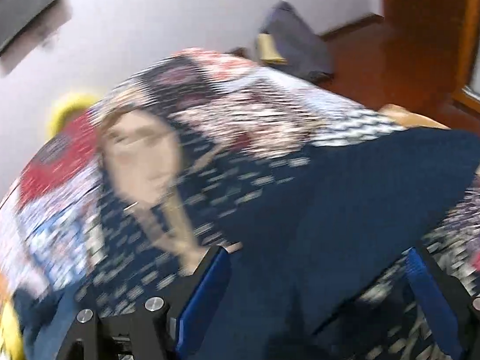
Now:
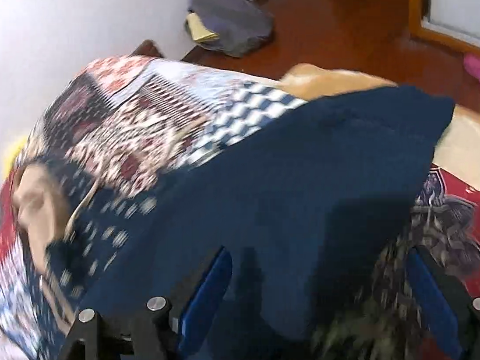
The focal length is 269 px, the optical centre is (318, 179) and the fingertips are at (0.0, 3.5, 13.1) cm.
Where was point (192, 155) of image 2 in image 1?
[312, 144]
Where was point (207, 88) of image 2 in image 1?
[321, 102]
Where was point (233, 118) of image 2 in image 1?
[350, 127]
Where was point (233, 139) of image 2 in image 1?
[352, 141]
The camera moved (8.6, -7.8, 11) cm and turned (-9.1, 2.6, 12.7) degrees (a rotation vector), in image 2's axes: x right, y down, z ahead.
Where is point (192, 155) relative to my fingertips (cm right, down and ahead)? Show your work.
Match in image 1: (312, 144)
Lens distortion: too large to triangulate
Depth ≈ 24.9 cm
Right of the camera ≈ -12.7 cm
Down from the camera ≈ -2.4 cm
From the fingertips = (right, down, depth) − fingertips = (-12.7, -2.4, 24.9) − (0.0, 3.5, 13.1) = (-12.7, -5.9, 11.8) cm
Would closing now pinch that exact spot? no
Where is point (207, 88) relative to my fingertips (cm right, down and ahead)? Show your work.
Match in image 1: (321, 102)
Lens distortion: too large to triangulate
Depth ≈ 28.9 cm
Right of the camera ≈ -13.2 cm
Down from the camera ≈ -10.8 cm
From the fingertips = (right, down, depth) − fingertips = (-13.2, -10.8, 28.9) − (0.0, 3.5, 13.1) = (-13.2, -14.3, 15.8) cm
Would closing now pinch that exact spot? no
